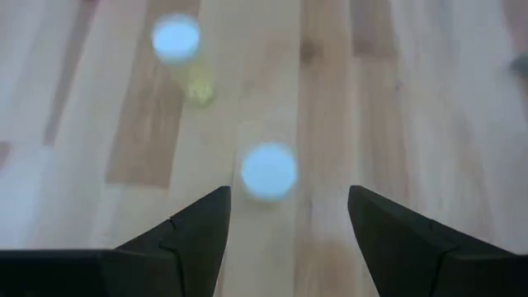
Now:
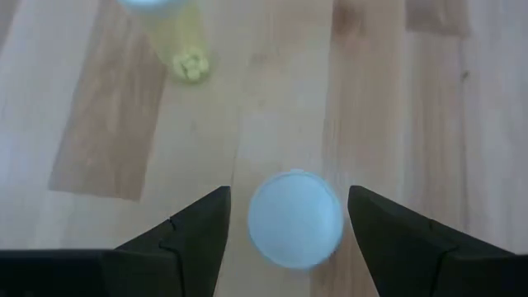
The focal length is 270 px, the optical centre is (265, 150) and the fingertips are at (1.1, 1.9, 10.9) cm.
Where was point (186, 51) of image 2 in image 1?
[197, 83]
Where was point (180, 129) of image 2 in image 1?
[195, 139]
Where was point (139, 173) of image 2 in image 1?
[167, 171]
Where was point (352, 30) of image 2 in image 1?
[315, 60]
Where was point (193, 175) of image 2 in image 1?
[205, 171]
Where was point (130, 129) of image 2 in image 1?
[160, 139]
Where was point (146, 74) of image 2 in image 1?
[169, 101]
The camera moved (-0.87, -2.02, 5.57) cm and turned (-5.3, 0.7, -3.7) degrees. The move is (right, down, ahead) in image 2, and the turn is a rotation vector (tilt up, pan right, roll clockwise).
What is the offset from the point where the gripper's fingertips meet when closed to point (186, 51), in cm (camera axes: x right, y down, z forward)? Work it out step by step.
Match in image 1: (197, 83)
Lens distortion: small
Corrected for the turn = (197, 83) rotated by (5.3, -0.7, 3.7) degrees = (197, 51)
Parallax in x = 197 − 186 = 11 px
Pixels from centre = 197 − 265 = -68 px
Depth = (focal length × move right − pixels from centre × move ahead) ÷ parallax = (270 × (-0.87) − (-68) × 5.57) ÷ 11 = (-234.9 − (-378.76)) ÷ 11 = 143.86 ÷ 11 = 13.1 cm
Right of the camera = (x − centre x) × depth ÷ focal length = (186 − 265) × 13.1 ÷ 270 = -3.8 cm
Down from the camera = (y − centre y) × depth ÷ focal length = (51 − 150) × 13.1 ÷ 270 = -4.8 cm
Offset = (right, down, depth) − fingertips = (-3.8, -4.8, 13.1) − (1.1, 1.9, 10.9) = (-4.9, -6.7, 2.2) cm
Between the fingers? no
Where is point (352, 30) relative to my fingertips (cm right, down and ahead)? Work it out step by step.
Match in image 1: (315, 60)
Lens distortion: small
Corrected for the turn = (315, 60) rotated by (5.3, -0.7, 3.7) degrees = (320, 35)
Parallax in x = 320 − 352 = -32 px
Pixels from centre = 320 − 265 = 55 px
Depth = (focal length × move right − pixels from centre × move ahead) ÷ parallax = (270 × (-0.87) − 55 × 5.57) ÷ (-32) = (-234.9 − 306.35) ÷ (-32) = -541.25 ÷ (-32) = 16.9 cm
Right of the camera = (x − centre x) × depth ÷ focal length = (352 − 265) × 16.9 ÷ 270 = 5.4 cm
Down from the camera = (y − centre y) × depth ÷ focal length = (30 − 150) × 16.9 ÷ 270 = -7.5 cm
Offset = (right, down, depth) − fingertips = (5.4, -7.5, 16.9) − (1.1, 1.9, 10.9) = (4.3, -9.4, 6.0) cm
Between the fingers? no
